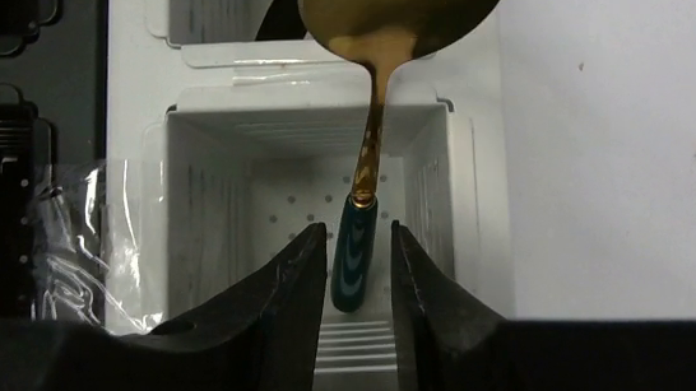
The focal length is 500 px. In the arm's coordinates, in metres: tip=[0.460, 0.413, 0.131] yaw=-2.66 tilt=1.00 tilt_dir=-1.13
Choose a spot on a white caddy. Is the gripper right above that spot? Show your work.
White caddy: pixel (467, 203)
Where the gripper would land: (353, 236)
Gap right in the image ≈ 0.027 m
Gap up in the image ≈ 0.008 m
Image right, in the arm's axes = (cos(yaw), sin(yaw)) = (cos(-2.66), sin(-2.66)) = (-0.886, -0.463)
Image up, in the arm's axes = (-sin(yaw), cos(yaw)) = (0.463, -0.886)
Move = gap right × image right + gap up × image up = 0.027 × (-0.886, -0.463) + 0.008 × (0.463, -0.886) = (-0.020, -0.020) m
Goal = tip + move = (0.460, 0.413) + (-0.020, -0.020) = (0.440, 0.393) m
Length of the move = √((-0.020)² + (-0.020)²) = 0.028 m
Lined up (within 0.02 m)? 0.028 ≥ 0.02, so no
